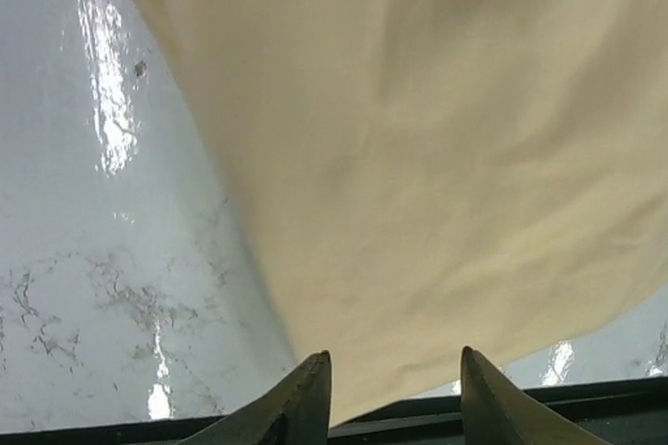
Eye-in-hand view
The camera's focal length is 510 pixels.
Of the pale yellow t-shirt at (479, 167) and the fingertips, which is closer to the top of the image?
the pale yellow t-shirt at (479, 167)

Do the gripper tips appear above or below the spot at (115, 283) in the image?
below

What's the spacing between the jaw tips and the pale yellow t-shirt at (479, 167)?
8.9 cm

